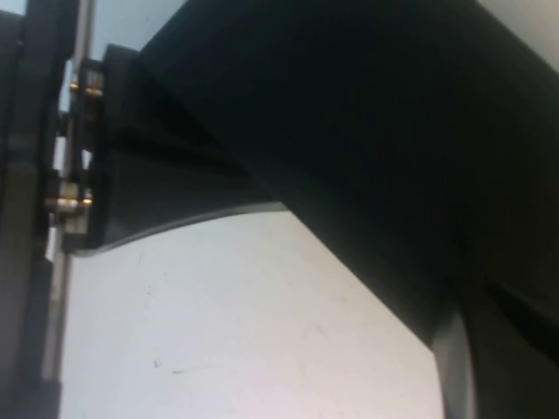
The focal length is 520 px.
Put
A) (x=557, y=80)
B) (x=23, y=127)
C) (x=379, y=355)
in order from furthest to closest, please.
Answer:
(x=379, y=355) → (x=557, y=80) → (x=23, y=127)

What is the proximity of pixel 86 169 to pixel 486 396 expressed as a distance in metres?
0.11

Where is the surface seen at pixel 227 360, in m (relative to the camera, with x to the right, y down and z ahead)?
(-0.019, 0.062, 0.226)

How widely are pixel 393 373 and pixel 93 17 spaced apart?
7.06 inches

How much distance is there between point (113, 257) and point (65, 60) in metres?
0.13

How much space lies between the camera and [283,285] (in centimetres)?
20.8

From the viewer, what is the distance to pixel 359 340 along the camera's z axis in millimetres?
201

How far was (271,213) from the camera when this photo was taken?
0.20m

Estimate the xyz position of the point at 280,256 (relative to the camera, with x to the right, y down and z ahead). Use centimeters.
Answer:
(0.3, 1.6, 20.6)

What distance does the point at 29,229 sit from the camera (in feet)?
0.40

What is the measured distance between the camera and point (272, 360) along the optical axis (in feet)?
0.71

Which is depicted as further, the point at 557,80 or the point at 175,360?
the point at 175,360

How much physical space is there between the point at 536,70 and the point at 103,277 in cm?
19.2

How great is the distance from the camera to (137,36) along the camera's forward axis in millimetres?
206

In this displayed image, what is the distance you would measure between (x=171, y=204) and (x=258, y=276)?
0.247 ft

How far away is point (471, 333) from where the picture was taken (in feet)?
0.30

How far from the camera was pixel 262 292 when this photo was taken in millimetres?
213

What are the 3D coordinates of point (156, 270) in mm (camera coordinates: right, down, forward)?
(-51, 24, 231)

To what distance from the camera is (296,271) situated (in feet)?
0.67

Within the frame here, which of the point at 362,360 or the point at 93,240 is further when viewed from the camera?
the point at 362,360

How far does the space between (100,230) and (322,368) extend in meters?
0.11

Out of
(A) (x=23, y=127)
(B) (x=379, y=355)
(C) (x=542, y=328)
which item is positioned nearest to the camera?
(C) (x=542, y=328)

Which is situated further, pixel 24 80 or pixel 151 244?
pixel 151 244
